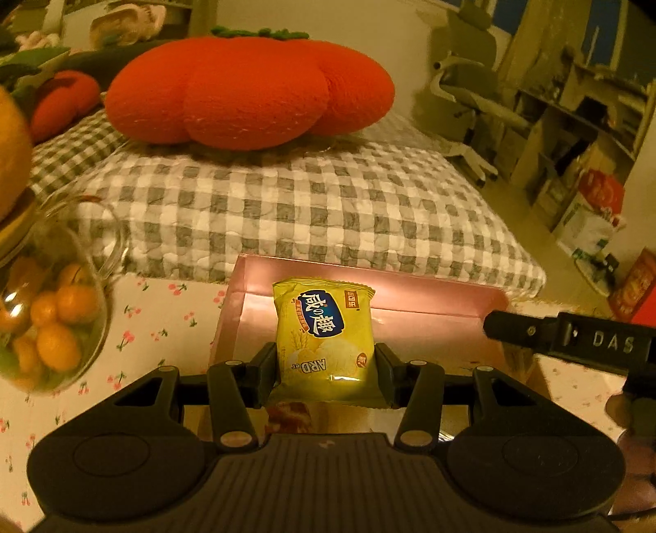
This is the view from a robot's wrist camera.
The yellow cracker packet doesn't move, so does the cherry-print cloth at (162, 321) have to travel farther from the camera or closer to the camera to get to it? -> Closer.
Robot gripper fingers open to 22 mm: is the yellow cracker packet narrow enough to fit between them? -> No.
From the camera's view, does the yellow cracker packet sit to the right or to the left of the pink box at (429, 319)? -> Left.
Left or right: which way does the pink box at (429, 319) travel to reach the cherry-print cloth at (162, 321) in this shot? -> Left.
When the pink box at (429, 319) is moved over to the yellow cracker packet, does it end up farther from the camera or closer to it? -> Closer.
